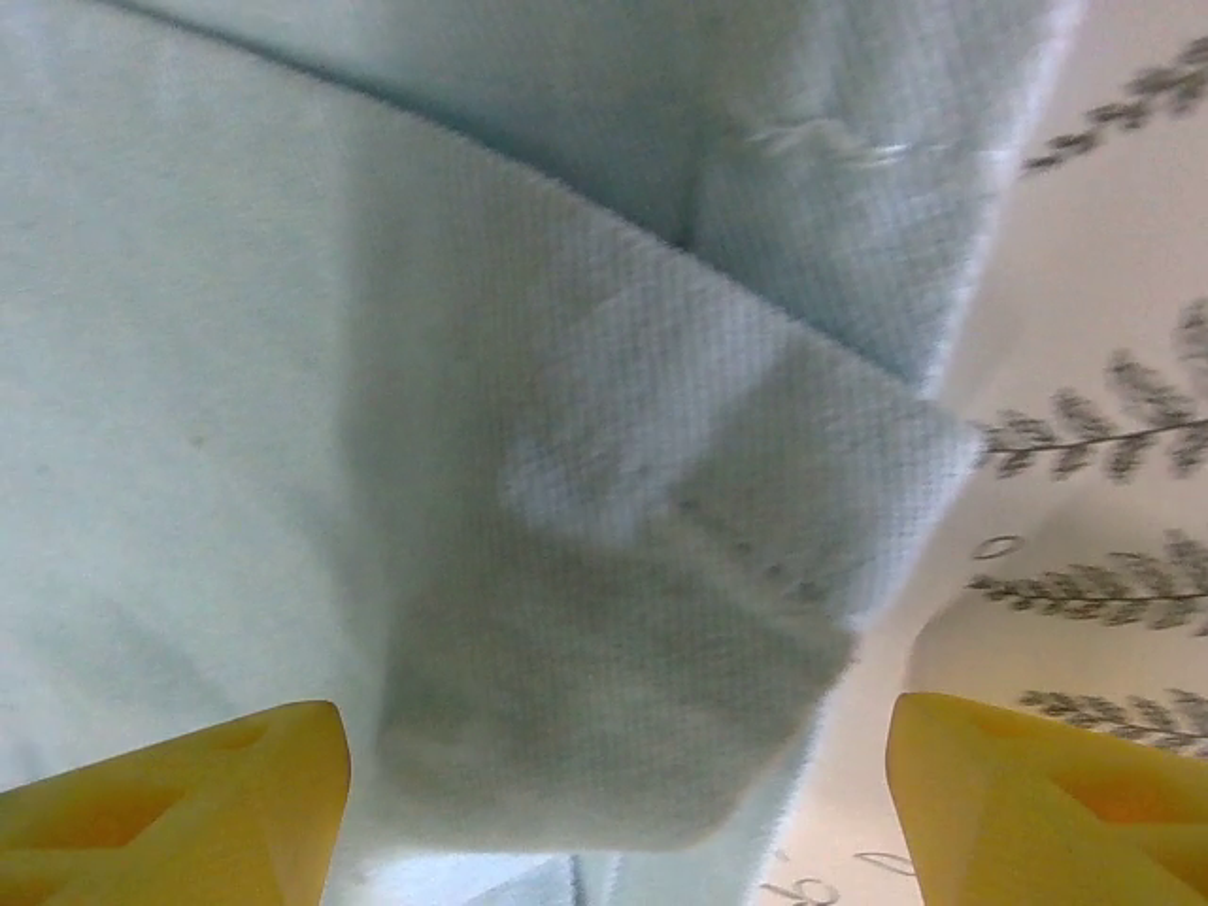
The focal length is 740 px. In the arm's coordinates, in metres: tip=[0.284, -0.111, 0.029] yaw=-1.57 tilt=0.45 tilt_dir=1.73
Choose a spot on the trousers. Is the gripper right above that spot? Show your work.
Trousers: pixel (642, 623)
Spot straight below the gripper: (618, 733)
Gap right in the picture ≈ 0.002 m
Gap up in the picture ≈ 0.016 m
Picture right, in the arm's axes = (cos(yaw), sin(yaw)) = (cos(-1.57), sin(-1.57)) = (0.001, -1.000)
Picture up, in the arm's axes = (-sin(yaw), cos(yaw)) = (1.000, 0.001)
Move = gap right × picture right + gap up × picture up = 0.002 × (0.001, -1.000) + 0.016 × (1.000, 0.001) = (0.016, -0.002) m
Goal = tip + move = (0.284, -0.111) + (0.016, -0.002) = (0.300, -0.113) m
Distance to move = √(0.016² + (-0.002)²) = 0.016 m
Lined up (within 0.02 m)? 0.016 < 0.02, so yes
